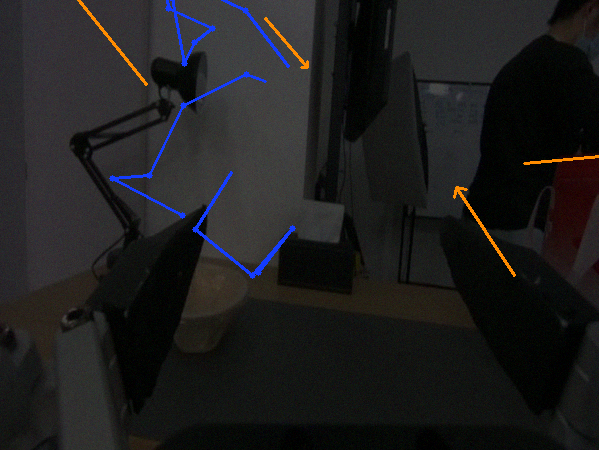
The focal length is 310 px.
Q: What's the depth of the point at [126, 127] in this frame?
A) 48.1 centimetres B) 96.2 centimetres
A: B) 96.2 centimetres
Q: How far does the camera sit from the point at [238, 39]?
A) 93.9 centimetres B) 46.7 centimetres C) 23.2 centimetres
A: A) 93.9 centimetres
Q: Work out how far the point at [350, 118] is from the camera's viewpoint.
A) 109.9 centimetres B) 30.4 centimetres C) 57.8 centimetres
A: A) 109.9 centimetres
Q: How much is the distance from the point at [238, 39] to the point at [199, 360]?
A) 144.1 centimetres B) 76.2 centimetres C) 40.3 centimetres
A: B) 76.2 centimetres
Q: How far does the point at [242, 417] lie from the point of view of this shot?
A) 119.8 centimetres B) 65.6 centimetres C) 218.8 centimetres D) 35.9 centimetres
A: D) 35.9 centimetres
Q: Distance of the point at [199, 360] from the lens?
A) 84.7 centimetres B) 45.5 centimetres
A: B) 45.5 centimetres
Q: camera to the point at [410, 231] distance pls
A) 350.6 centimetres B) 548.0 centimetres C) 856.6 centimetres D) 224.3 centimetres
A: D) 224.3 centimetres
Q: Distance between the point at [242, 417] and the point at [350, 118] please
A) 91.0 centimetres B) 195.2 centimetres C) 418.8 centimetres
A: A) 91.0 centimetres
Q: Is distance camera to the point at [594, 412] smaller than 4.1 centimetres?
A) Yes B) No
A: B) No
